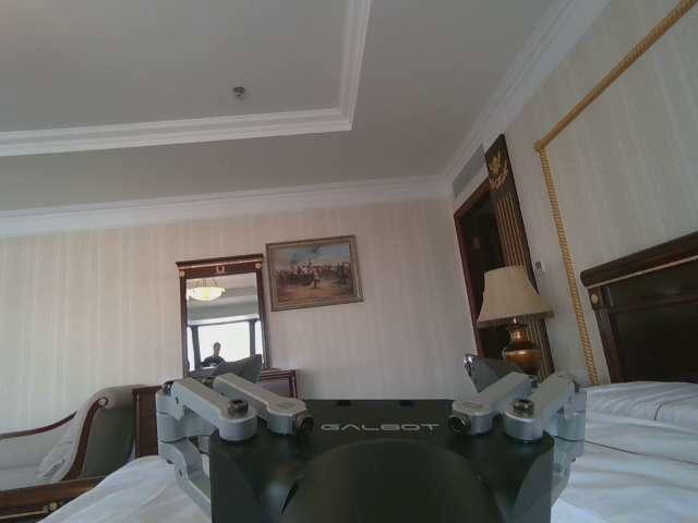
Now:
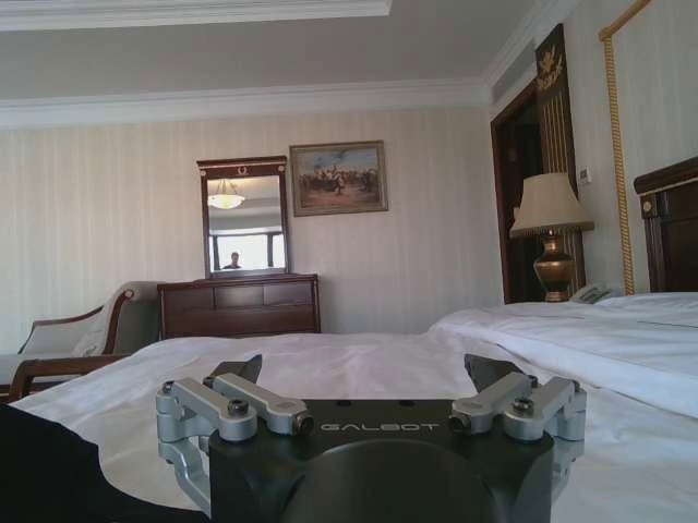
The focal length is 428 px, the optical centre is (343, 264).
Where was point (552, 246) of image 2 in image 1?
[517, 335]
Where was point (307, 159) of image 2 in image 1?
[282, 256]
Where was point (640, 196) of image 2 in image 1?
[588, 289]
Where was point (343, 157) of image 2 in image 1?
[317, 252]
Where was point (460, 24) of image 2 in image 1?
[416, 134]
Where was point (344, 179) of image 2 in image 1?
[318, 273]
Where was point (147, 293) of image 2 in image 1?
[122, 399]
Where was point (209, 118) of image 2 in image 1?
[189, 220]
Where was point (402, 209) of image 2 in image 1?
[377, 299]
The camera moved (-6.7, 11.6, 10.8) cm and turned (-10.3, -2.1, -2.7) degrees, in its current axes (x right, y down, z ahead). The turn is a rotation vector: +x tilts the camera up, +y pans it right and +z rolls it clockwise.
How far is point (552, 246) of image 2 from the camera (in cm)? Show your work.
Match in image 1: (517, 335)
Lens distortion: small
Corrected for the turn = (517, 335) rotated by (10.3, 2.1, 2.7) degrees = (531, 266)
Shift in x = 531 - 552 = -21 px
Pixels from centre = 531 - 343 = 188 px
Depth = (focal length × move right - pixels from centre × move ahead) / shift = (428 × (-6.7) - 188 × 10.8) / (-21) = (-2867.6 - 2030.4) / (-21) = -4898 / (-21) = 233.2 cm
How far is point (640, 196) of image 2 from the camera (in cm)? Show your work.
Match in image 1: (588, 289)
Lens distortion: small
Corrected for the turn = (588, 289) rotated by (10.3, 2.1, 2.7) degrees = (610, 224)
Shift in x = 610 - 640 = -30 px
Pixels from centre = 610 - 343 = 267 px
Depth = (focal length × move right - pixels from centre × move ahead) / shift = (428 × (-6.7) - 267 × 10.8) / (-30) = (-2867.6 - 2883.6) / (-30) = -5751.2 / (-30) = 191.7 cm
